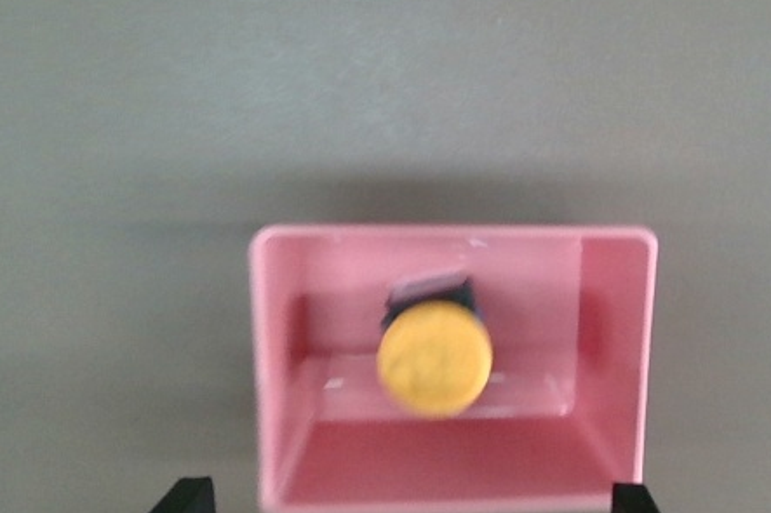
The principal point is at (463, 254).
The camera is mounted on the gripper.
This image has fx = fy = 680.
If the camera's axes are x right, y up, z forward, what are the coordinates of the orange-yellow button relative to the camera, in cm?
Answer:
(-1.0, -3.4, 23.3)
